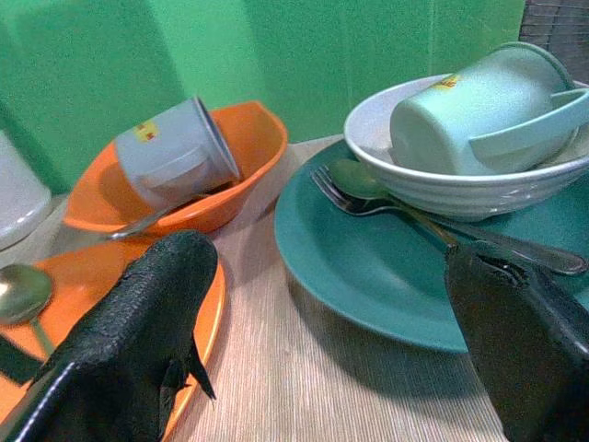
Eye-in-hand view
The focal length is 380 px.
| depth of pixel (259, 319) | 22.7 cm |
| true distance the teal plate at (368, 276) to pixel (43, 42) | 35.4 cm |
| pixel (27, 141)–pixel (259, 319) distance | 33.9 cm |
